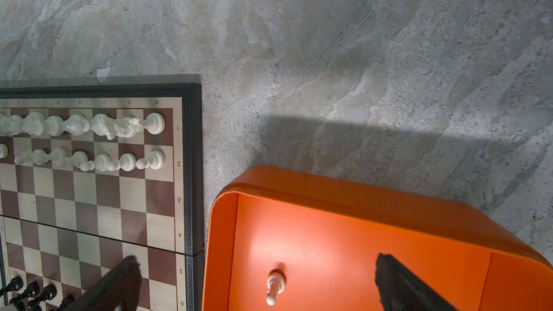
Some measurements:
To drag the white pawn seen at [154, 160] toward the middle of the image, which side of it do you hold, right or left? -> Right
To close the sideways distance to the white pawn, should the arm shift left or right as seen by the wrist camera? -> Left
